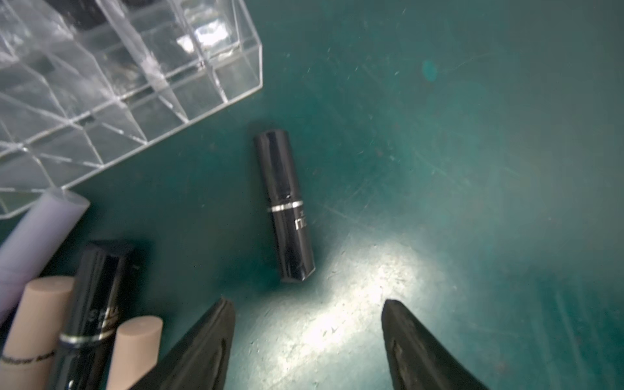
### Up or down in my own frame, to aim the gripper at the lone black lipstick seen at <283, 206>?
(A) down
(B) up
(B) up

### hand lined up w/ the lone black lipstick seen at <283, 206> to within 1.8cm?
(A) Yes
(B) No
(B) No

